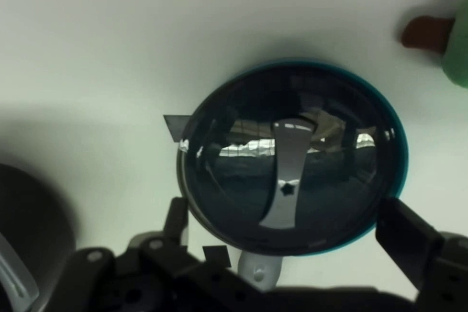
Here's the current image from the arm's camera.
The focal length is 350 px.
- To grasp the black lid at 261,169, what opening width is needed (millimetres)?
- Approximately 113 mm.
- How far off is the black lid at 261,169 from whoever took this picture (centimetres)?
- Estimated at 17.9 cm.
